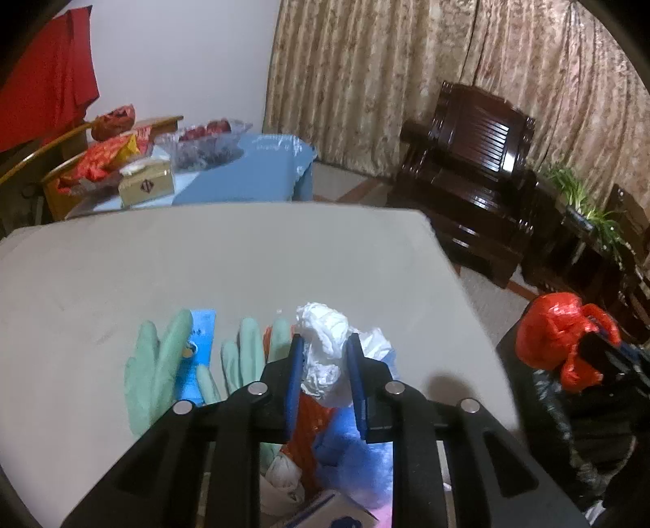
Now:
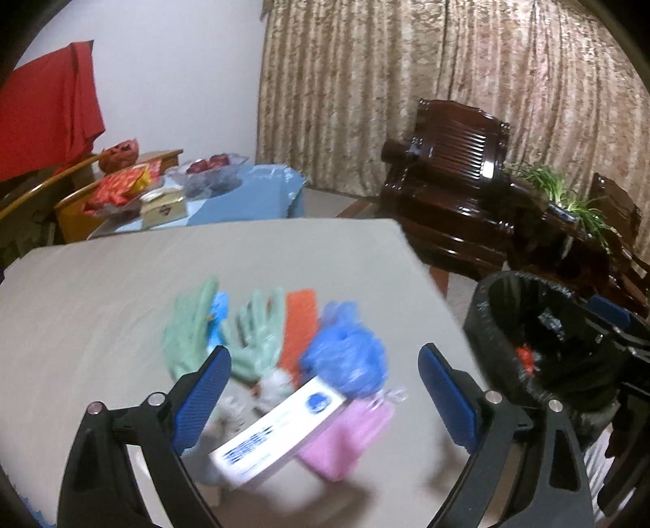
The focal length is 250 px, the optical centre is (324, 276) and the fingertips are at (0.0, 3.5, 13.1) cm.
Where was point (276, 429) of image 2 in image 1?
out of view
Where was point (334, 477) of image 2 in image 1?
out of view
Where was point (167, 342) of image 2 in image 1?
[129, 387]
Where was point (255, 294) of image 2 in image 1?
[247, 327]
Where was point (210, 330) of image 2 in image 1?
[186, 372]
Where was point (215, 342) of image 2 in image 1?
[192, 394]
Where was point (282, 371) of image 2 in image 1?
[289, 461]
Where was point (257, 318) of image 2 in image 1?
[250, 369]
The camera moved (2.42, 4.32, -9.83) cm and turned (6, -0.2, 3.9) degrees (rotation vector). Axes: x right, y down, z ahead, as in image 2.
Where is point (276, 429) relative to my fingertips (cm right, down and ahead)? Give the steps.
In image 1: out of view, so can't triangulate
Estimated depth ≈ 14.2 cm
Right of the camera ≈ -3.3 cm
Down from the camera ≈ 10.2 cm
Offset = (right, down, depth) - fingertips = (-3.3, 10.2, 14.2) - (0.0, 3.5, 13.1) = (-3.3, 6.7, 1.1) cm
Is that point where the fingertips would close? no
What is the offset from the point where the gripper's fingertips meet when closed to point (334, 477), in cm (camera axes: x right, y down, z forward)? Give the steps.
In image 1: out of view, so can't triangulate
Estimated depth ≈ 14.3 cm
Right of the camera ≈ 0.7 cm
Down from the camera ≈ 15.1 cm
Offset = (right, down, depth) - fingertips = (0.7, 15.1, 14.3) - (0.0, 3.5, 13.1) = (0.7, 11.6, 1.2) cm
Is that point where the fingertips would close? no
